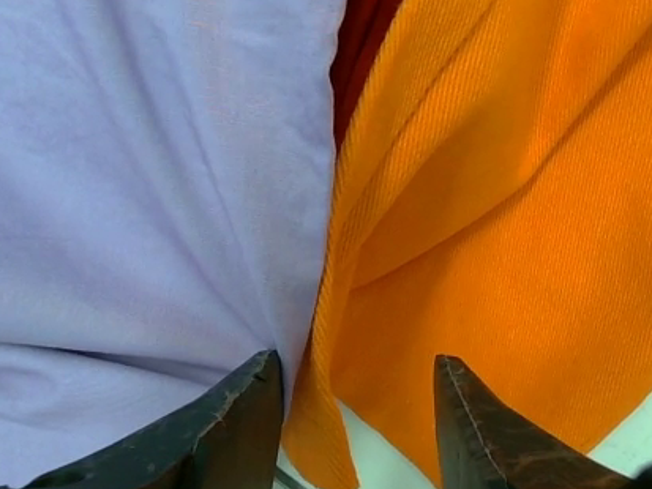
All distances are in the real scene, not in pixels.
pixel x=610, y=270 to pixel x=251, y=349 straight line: 12.4 cm
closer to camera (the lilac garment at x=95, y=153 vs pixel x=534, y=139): the lilac garment at x=95, y=153
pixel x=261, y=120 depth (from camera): 14.4 cm
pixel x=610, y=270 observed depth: 20.3 cm
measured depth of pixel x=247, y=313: 15.9 cm
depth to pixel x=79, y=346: 17.4 cm
